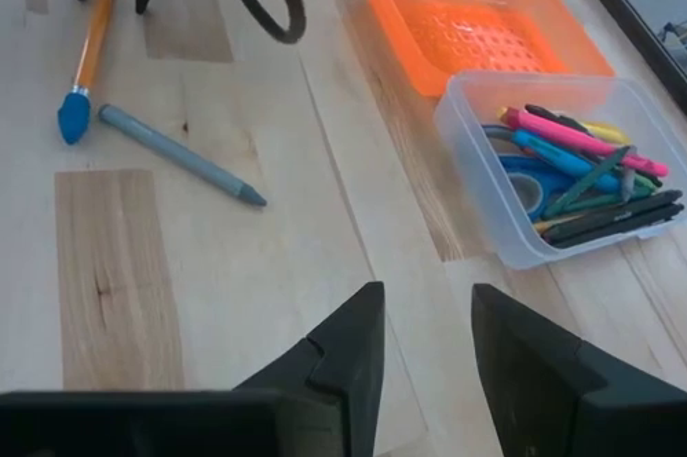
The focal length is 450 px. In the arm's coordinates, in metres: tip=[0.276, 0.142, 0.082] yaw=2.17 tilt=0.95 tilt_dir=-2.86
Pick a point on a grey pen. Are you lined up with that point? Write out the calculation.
Grey pen: at (181, 152)
Where the gripper would land if it went straight down: (313, 378)
Error right in the image ≈ -0.076 m
Error up in the image ≈ 0.100 m
Image right, in the arm's axes = (cos(yaw), sin(yaw)) = (cos(2.17), sin(2.17)) = (-0.564, 0.826)
Image up, in the arm's axes = (-sin(yaw), cos(yaw)) = (-0.826, -0.564)
Move = error right × image right + error up × image up = -0.076 × (-0.564, 0.826) + 0.100 × (-0.826, -0.564) = (-0.040, -0.119) m
Goal = tip + move = (0.276, 0.142) + (-0.040, -0.119) = (0.236, 0.023) m
Length of the move = √((-0.040)² + (-0.119)²) = 0.126 m
Lined up (within 0.02 m)? 0.126 ≥ 0.02, so no
